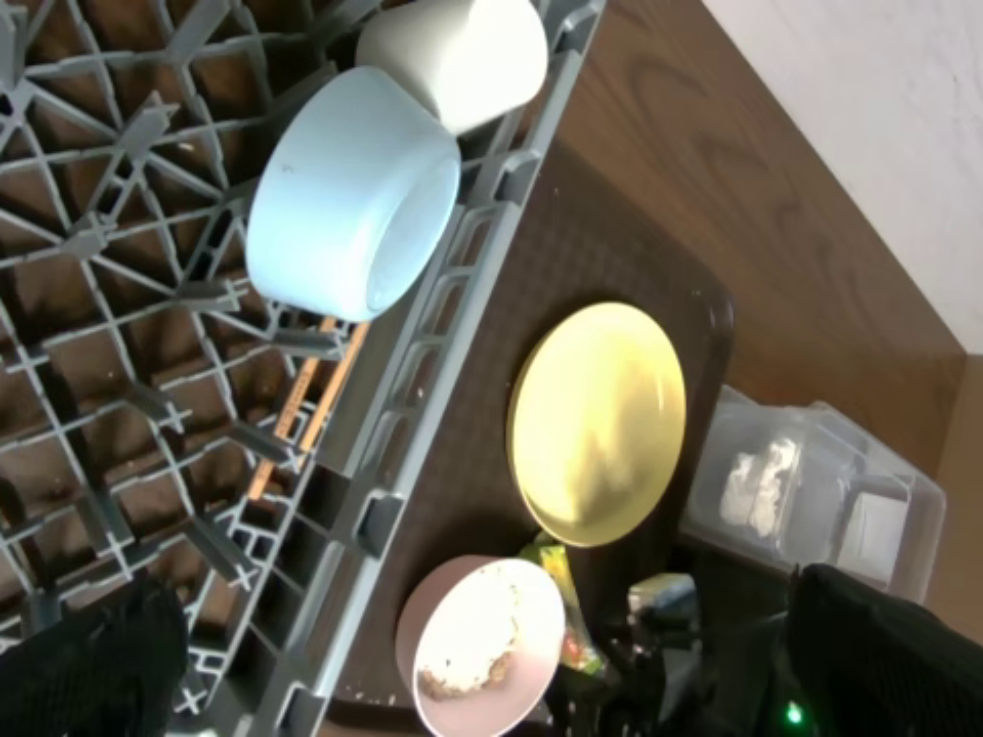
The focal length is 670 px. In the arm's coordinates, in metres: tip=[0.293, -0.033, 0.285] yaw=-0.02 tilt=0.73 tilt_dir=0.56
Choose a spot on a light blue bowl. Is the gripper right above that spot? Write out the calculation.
Light blue bowl: pixel (353, 205)
Where the gripper would land: (124, 398)
Error right in the picture: about 0.066 m
Error up in the picture: about 0.084 m
Picture right, in the arm's axes = (cos(yaw), sin(yaw)) = (cos(-0.02), sin(-0.02)) = (1.000, -0.020)
Picture up, in the arm's axes = (-sin(yaw), cos(yaw)) = (0.020, 1.000)
Move = error right * picture right + error up * picture up = 0.066 * (1.000, -0.020) + 0.084 * (0.020, 1.000) = (0.068, 0.083) m
Goal = tip + move = (0.293, -0.033) + (0.068, 0.083) = (0.361, 0.050) m
Length of the move = sqrt(0.068^2 + 0.083^2) = 0.107 m
Lined up (within 0.02 m)? 0.107 >= 0.02, so no
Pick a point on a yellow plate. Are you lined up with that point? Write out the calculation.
Yellow plate: pixel (599, 406)
Where the gripper would land: (124, 398)
Error right in the picture: about 0.331 m
Error up in the picture: about -0.027 m
Picture right, in the arm's axes = (cos(yaw), sin(yaw)) = (cos(-0.02), sin(-0.02)) = (1.000, -0.020)
Picture up, in the arm's axes = (-sin(yaw), cos(yaw)) = (0.020, 1.000)
Move = error right * picture right + error up * picture up = 0.331 * (1.000, -0.020) + (-0.027) * (0.020, 1.000) = (0.330, -0.034) m
Goal = tip + move = (0.293, -0.033) + (0.330, -0.034) = (0.623, -0.067) m
Length of the move = sqrt(0.330^2 + (-0.034)^2) = 0.332 m
Lined up (within 0.02 m)? 0.332 >= 0.02, so no
